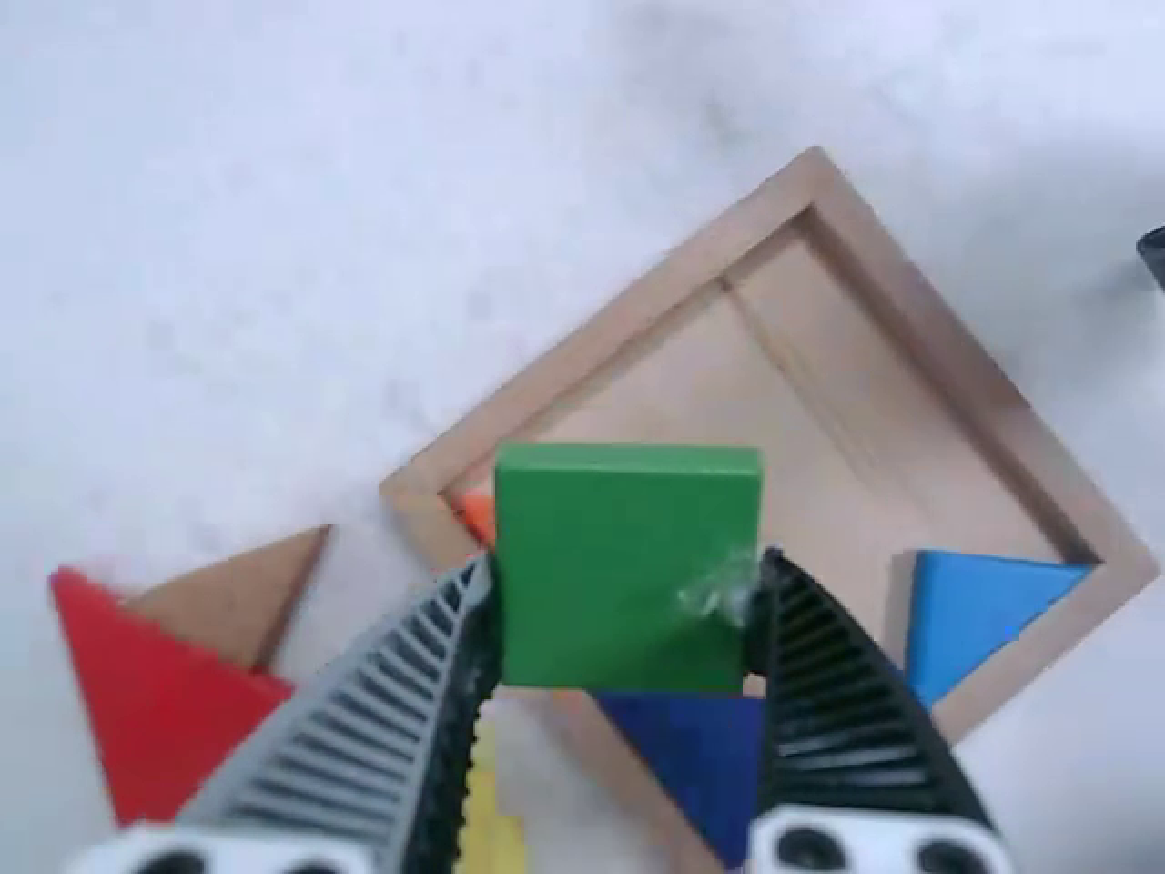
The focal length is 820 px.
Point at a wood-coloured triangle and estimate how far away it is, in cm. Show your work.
Position in the image: (239, 592)
Edge pixels: (224, 559), (264, 668)
Apparent span = √((264 - 224)² + (668 - 559)²) = 116 px
Physical span ≈ 2.6 cm
Distance from the camera = focal length · physical span / apparent span = 820 · 2.6 / 116 = 18.4 cm
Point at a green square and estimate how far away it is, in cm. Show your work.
Position in the image: (627, 565)
Edge pixels: (498, 566), (758, 570)
Apparent span = √((758 - 498)² + (570 - 566)²) = 260 px
Physical span ≈ 3.8 cm
Distance from the camera = focal length · physical span / apparent span = 820 · 3.8 / 260 = 12.0 cm
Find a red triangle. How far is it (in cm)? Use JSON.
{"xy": [137, 701], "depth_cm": 18.1}
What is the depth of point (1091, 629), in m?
0.18
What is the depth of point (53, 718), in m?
0.19
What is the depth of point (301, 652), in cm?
19.0
